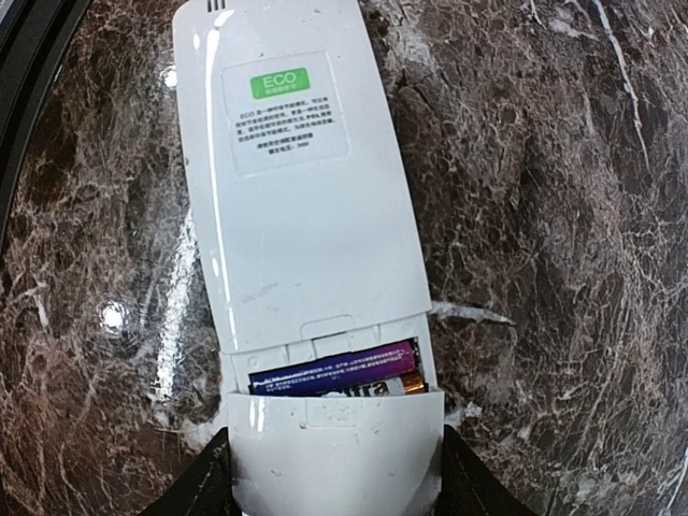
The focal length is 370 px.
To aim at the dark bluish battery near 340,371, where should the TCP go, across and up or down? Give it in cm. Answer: right 0.1, then up 2.3
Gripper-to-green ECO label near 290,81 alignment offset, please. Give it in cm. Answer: left 1.2, then up 9.1
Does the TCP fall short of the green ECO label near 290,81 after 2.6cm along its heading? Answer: yes
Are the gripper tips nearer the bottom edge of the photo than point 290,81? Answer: yes
